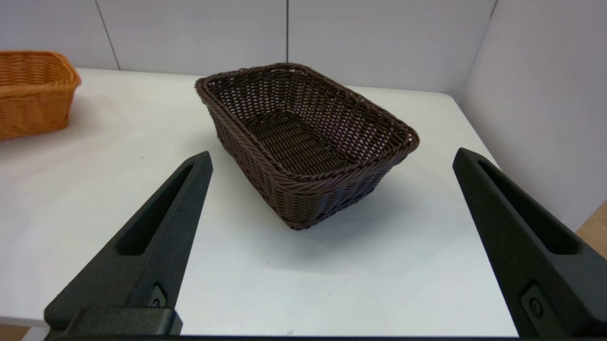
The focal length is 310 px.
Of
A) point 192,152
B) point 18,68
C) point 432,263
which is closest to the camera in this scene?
point 432,263

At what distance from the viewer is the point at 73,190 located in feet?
1.309

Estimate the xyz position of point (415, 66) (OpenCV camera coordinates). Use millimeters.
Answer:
(242, -232, 664)

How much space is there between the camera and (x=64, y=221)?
1.170 feet

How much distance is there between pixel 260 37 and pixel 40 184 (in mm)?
471

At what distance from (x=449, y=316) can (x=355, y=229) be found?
0.417 ft

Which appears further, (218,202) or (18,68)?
(18,68)

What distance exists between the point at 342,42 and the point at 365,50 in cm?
5.3

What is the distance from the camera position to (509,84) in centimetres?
52.5

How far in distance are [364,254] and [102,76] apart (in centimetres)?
71.5

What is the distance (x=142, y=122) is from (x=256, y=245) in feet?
1.163

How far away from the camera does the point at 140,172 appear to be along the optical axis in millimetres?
433

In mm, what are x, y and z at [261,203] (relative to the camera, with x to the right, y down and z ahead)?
(-55, 40, 391)

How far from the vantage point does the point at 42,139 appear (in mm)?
490

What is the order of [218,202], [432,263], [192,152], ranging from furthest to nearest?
[192,152], [218,202], [432,263]

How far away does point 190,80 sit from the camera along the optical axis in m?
0.693

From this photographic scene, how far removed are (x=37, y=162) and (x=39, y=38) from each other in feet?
1.437

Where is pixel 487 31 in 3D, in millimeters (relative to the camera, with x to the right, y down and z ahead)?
(365, -280, 603)

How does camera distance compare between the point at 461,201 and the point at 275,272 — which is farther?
the point at 461,201

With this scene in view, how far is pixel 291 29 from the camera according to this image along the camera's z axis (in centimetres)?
63.7

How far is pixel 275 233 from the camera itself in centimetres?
35.2

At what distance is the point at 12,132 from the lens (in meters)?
0.477

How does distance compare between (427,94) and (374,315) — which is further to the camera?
(427,94)
